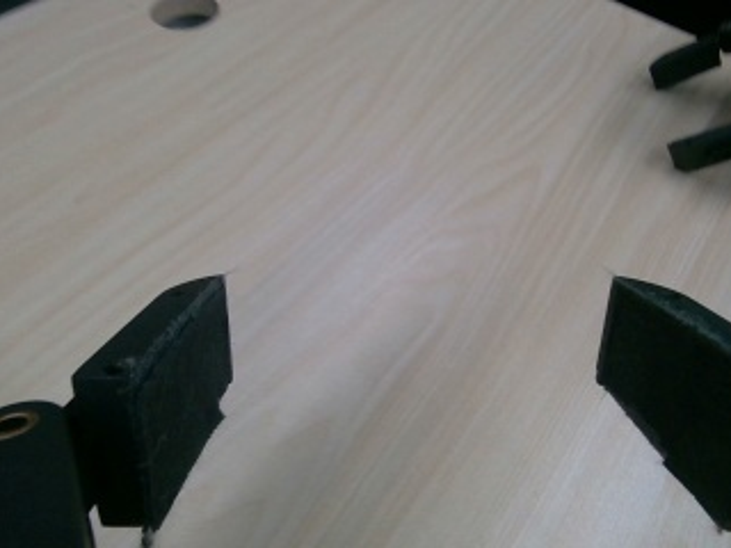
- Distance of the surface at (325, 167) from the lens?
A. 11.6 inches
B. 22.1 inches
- A
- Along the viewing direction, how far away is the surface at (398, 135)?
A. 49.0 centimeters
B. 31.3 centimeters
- B
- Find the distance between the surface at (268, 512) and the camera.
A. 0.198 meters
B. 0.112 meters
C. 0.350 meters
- A
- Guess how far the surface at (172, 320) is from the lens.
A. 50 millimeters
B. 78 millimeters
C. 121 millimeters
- B
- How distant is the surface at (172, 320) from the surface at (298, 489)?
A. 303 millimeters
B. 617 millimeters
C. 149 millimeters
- C
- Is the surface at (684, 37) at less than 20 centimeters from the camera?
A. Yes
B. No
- B
